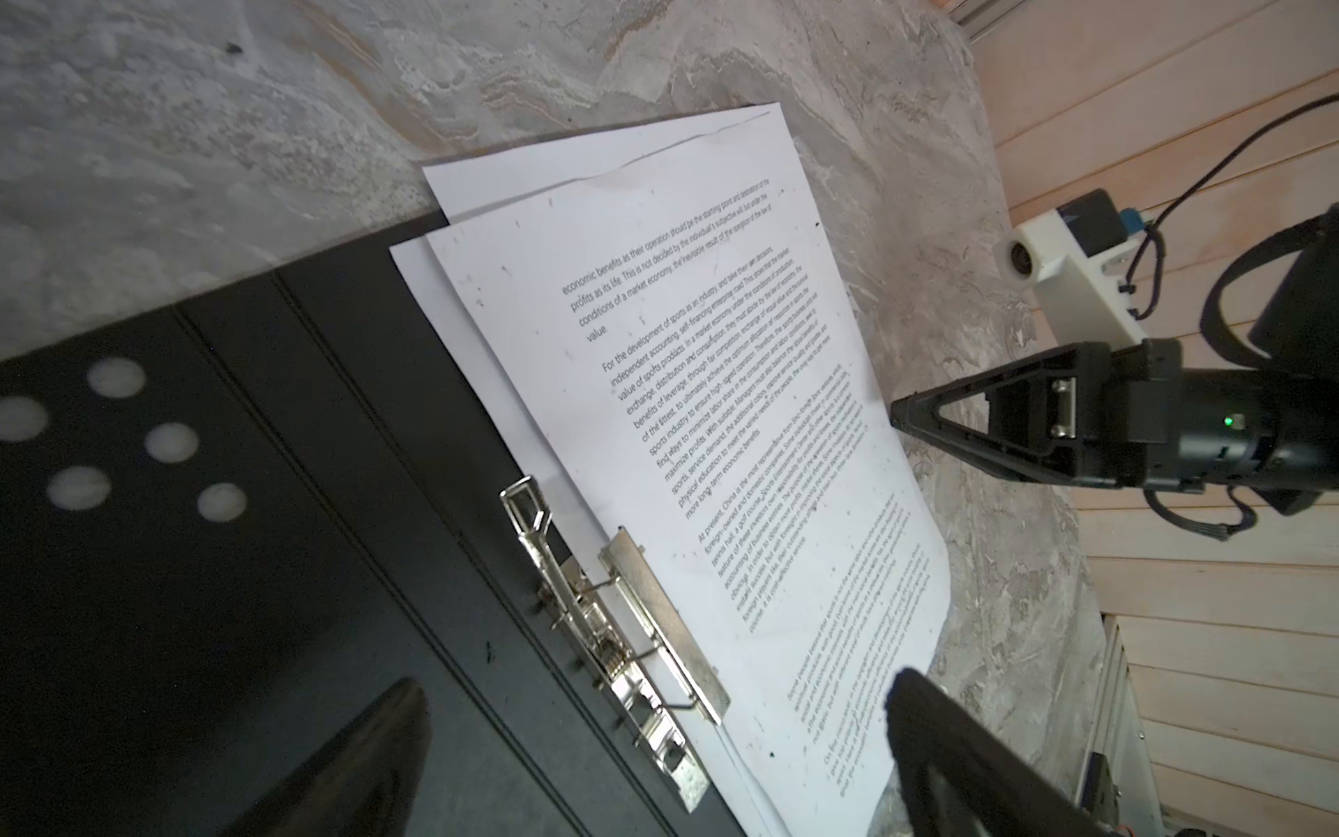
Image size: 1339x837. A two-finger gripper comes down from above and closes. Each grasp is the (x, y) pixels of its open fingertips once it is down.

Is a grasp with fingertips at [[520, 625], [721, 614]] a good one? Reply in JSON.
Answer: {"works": false, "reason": "blocked"}

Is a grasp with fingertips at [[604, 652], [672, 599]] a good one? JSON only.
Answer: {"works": true}

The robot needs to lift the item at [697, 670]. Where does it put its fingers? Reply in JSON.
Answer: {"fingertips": [[574, 499], [693, 724]]}

